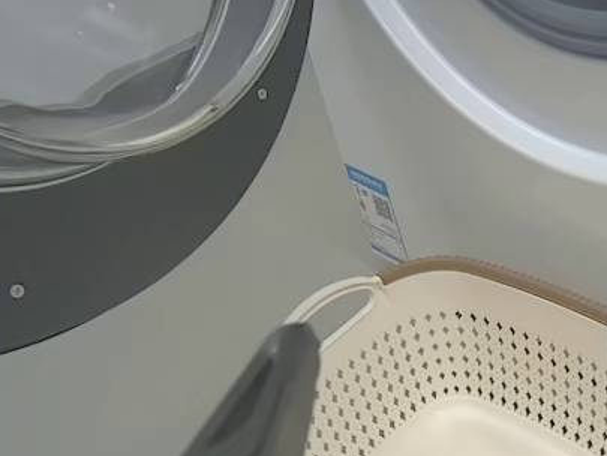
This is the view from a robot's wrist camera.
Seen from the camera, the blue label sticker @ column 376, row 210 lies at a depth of 730 millimeters.
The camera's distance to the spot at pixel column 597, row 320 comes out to 466 millimeters.
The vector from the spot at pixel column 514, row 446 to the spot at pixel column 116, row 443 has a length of 364 millimeters.
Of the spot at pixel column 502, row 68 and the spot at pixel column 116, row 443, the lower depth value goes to the spot at pixel column 502, row 68.
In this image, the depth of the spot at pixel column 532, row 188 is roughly 506 millimeters.
